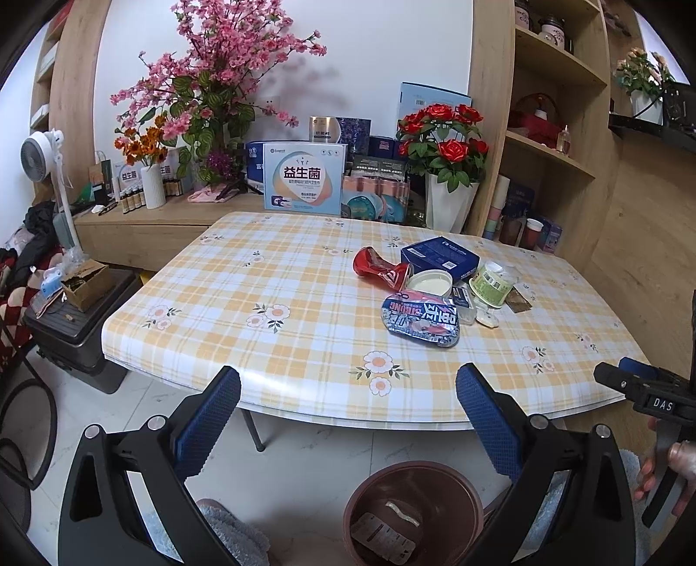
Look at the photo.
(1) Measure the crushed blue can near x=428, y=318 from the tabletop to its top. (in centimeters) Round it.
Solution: 4
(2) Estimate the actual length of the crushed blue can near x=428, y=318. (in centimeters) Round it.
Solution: 12
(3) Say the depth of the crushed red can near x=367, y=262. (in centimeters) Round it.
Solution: 46
